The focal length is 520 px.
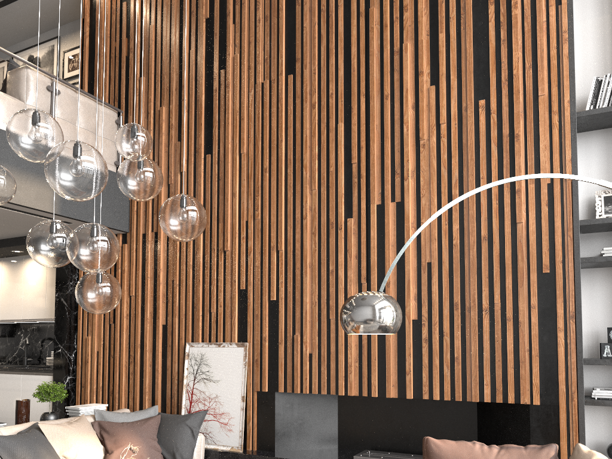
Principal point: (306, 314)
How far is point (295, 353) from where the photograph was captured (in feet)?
15.3

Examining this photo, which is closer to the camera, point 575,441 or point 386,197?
point 575,441

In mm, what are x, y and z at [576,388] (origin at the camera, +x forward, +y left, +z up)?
(3667, -1896, -515)

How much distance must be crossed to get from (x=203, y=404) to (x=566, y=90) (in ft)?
13.1

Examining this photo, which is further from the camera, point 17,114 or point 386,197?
point 386,197

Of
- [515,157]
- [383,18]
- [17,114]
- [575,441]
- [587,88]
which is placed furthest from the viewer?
[383,18]

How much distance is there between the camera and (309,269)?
15.3 ft

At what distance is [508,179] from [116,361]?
14.5ft

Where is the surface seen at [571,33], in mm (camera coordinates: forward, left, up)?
(3942, -2002, 2117)

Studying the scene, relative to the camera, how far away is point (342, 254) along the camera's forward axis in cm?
451

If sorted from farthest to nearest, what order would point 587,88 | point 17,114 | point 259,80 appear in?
point 259,80
point 587,88
point 17,114

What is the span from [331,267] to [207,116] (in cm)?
213

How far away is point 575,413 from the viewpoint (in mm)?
3662

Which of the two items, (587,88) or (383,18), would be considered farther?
(383,18)

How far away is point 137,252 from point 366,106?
9.16ft

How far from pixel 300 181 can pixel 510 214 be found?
1.85 m

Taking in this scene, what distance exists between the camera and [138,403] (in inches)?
216

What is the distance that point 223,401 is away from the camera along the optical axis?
4.92m

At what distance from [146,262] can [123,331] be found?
2.57ft

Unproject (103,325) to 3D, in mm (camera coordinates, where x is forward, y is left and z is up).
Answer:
(5786, 2244, -119)

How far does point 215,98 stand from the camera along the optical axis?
522 centimetres

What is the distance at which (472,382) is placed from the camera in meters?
3.97

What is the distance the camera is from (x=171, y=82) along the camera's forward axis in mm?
5482
